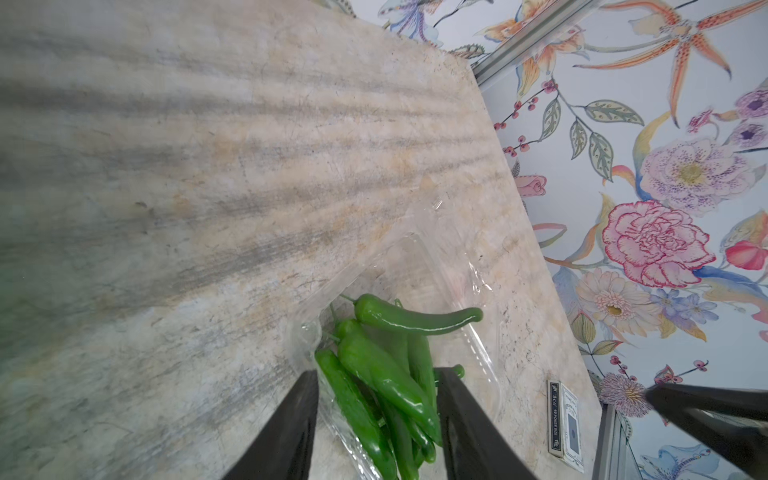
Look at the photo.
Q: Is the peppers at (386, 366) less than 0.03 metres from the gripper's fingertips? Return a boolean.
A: False
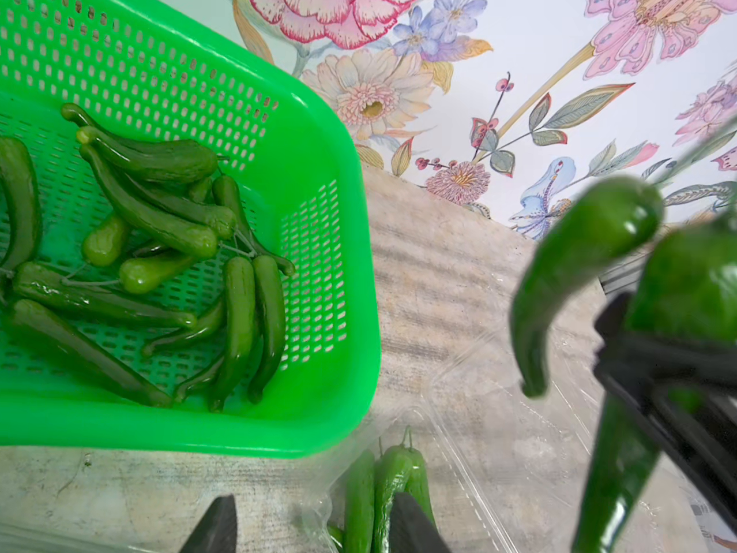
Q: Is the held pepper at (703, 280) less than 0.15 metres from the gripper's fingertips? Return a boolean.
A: True
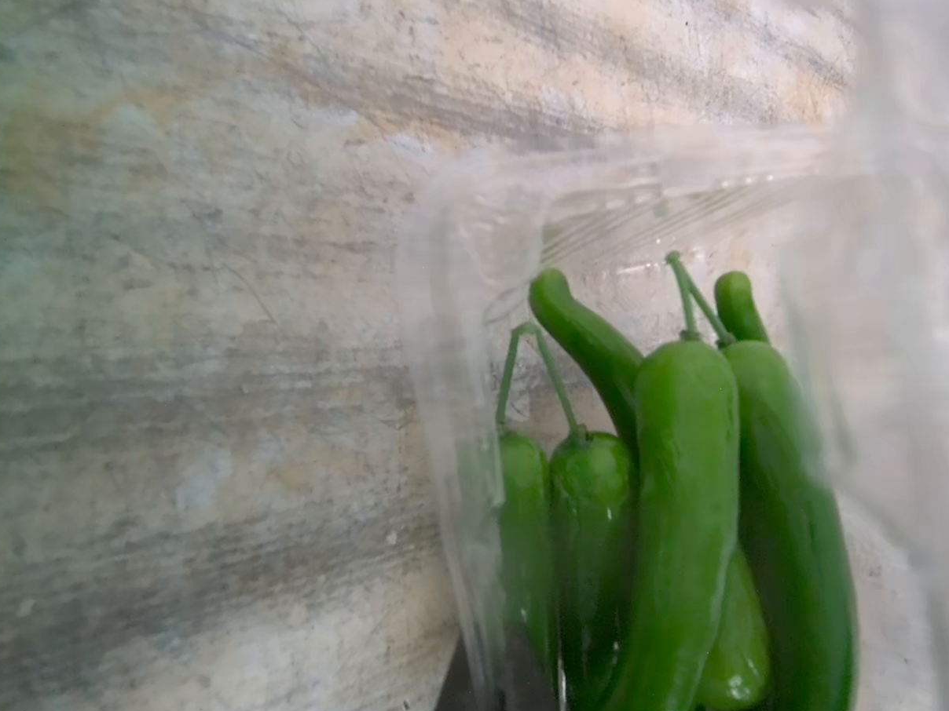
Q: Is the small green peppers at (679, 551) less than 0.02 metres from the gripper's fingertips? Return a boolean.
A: False
